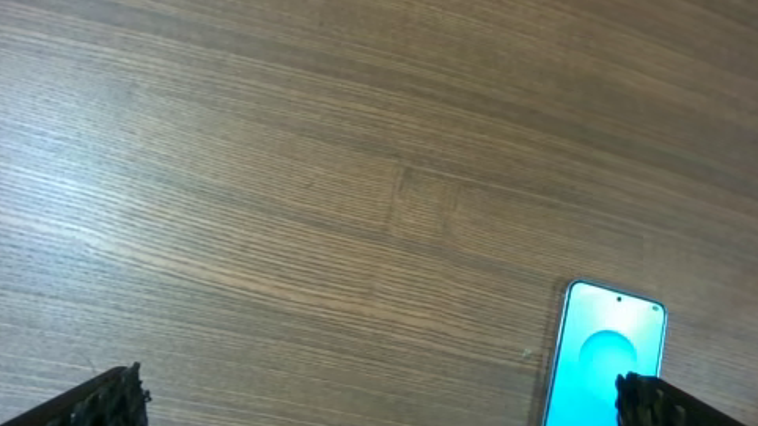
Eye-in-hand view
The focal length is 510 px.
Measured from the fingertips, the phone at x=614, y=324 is 0.269 m away.
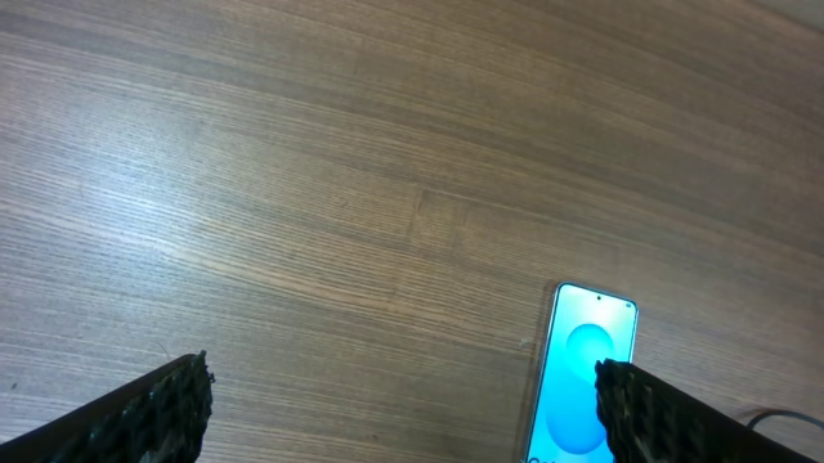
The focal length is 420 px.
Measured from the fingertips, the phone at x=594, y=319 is 0.269 m away.
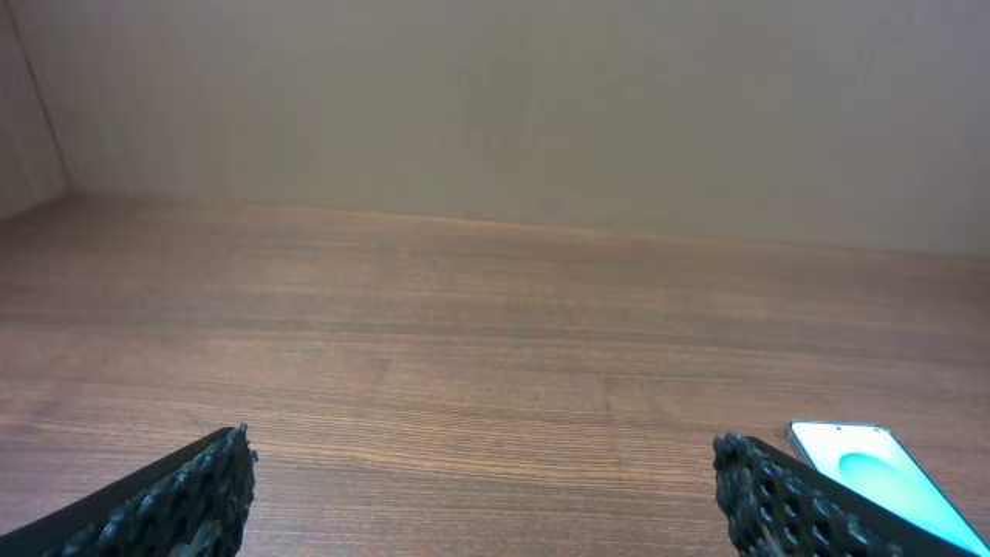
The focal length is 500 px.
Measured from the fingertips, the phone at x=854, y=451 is 0.339 m away.
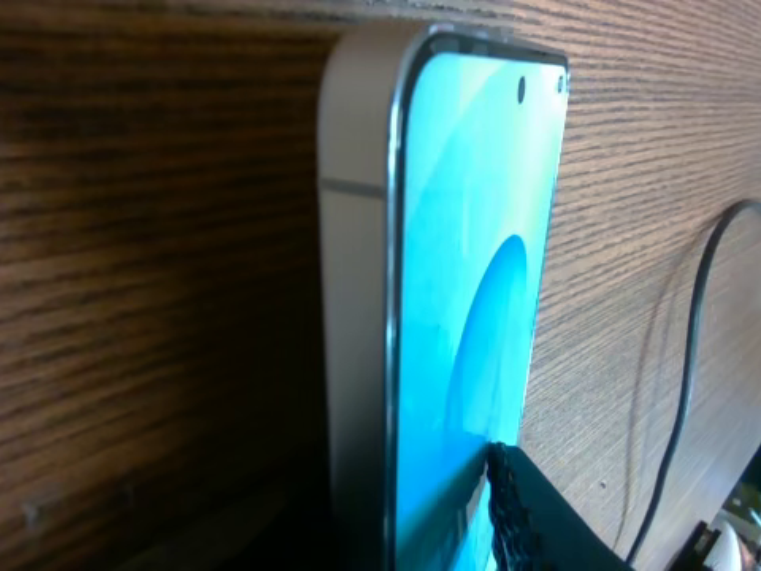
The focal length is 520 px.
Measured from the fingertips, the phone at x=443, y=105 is 0.067 m away.
